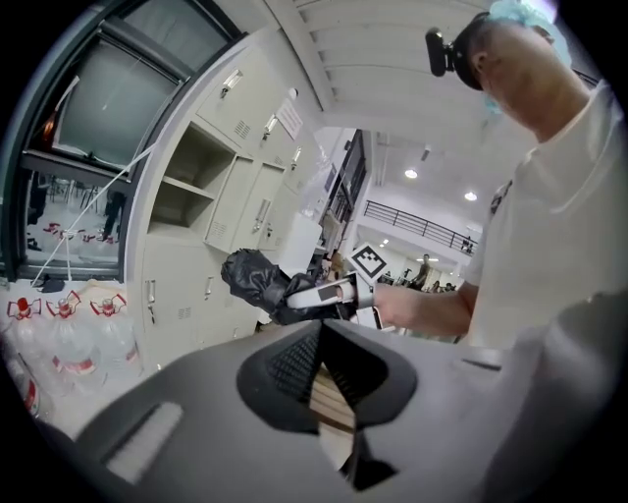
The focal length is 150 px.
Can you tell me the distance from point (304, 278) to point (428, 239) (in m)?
7.173

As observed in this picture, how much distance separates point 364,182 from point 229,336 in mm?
6503

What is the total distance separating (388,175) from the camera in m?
5.548

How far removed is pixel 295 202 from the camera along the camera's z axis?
1.090 metres

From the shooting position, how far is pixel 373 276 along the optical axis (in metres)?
0.236

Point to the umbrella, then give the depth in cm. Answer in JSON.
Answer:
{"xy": [257, 280], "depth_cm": 22.4}

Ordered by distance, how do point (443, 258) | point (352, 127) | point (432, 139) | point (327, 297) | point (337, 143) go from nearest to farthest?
1. point (327, 297)
2. point (432, 139)
3. point (352, 127)
4. point (337, 143)
5. point (443, 258)

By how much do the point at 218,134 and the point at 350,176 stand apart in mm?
4609

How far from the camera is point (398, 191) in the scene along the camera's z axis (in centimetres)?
576.0

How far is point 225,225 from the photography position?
0.572 meters

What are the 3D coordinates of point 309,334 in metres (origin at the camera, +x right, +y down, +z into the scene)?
(-0.004, 0.054, 0.088)

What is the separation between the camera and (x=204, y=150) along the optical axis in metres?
0.682

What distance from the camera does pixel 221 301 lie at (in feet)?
2.487

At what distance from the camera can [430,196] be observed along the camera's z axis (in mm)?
5271

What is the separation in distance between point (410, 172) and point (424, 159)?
0.931 meters

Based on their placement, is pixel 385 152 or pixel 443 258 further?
pixel 443 258

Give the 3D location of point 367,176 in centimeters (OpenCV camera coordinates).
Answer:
(217.9, -313.1, 567.9)

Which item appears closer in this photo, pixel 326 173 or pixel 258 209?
pixel 258 209
